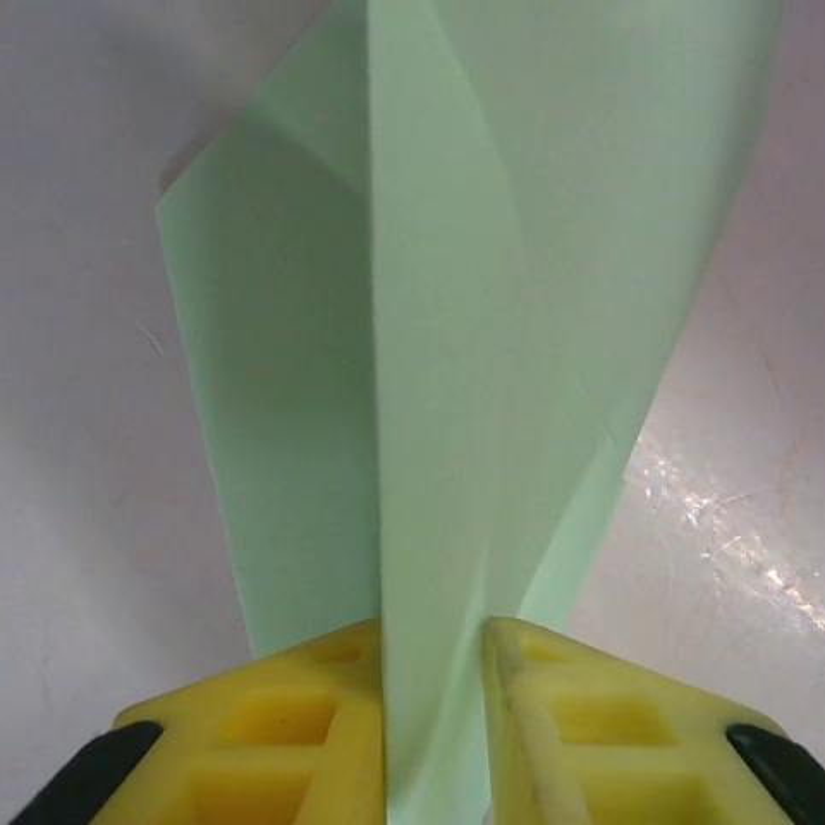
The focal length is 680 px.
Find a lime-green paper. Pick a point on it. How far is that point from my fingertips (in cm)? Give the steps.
Where the fingertips would meet: at (444, 654), depth ≈ 9.4 cm
Lime-green paper: at (463, 207), depth ≈ 13.3 cm
Forward = object depth − fingertip depth = 13.3 − 9.4 = 3.9 cm
Right of the fingertips ≈ 0.4 cm
Down from the fingertips ≈ -7.4 cm
Distance = √(forward² + right² + down²) = √(3.9² + 0.4² + (-7.4)²) = 8.4 cm
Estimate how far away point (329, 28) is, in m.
0.144
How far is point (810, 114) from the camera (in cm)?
15.9
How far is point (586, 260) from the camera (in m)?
0.133
